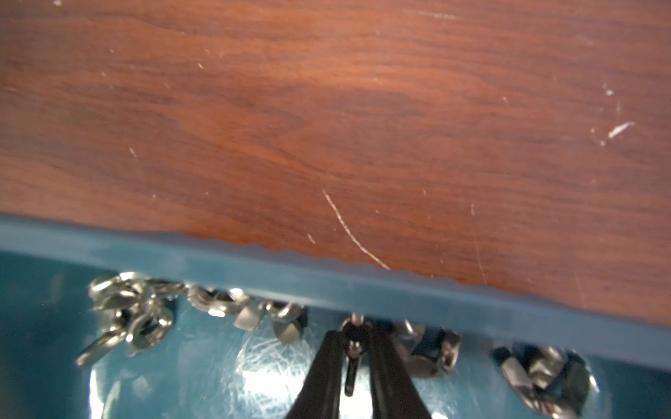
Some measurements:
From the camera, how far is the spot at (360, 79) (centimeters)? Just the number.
10.8
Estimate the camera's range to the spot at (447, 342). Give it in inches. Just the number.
3.8
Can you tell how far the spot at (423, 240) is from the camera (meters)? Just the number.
0.105
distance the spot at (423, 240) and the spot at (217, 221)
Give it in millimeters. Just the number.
96
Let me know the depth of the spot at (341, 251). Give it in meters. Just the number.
0.107
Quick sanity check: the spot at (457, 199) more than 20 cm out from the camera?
no
